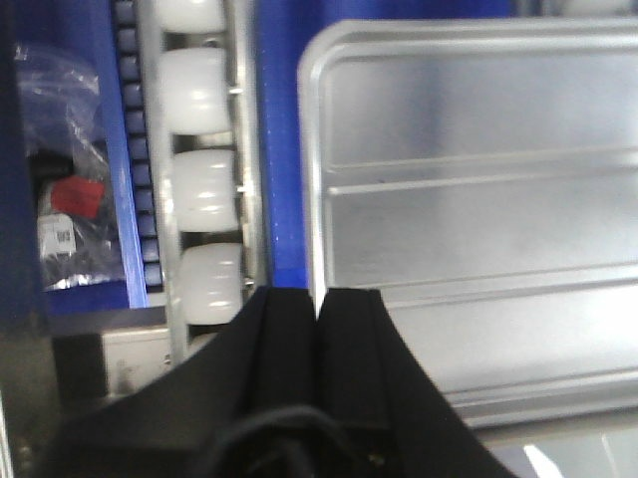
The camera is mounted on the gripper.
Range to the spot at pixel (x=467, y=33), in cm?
16.8 cm.
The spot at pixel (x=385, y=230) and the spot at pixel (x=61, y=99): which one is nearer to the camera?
The spot at pixel (x=385, y=230).
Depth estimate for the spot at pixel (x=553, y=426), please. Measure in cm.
20.5 cm.
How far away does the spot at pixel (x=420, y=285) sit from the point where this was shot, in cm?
18.7 cm.
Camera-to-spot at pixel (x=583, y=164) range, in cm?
18.6 cm.
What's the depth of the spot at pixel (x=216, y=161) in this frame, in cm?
18.6 cm.
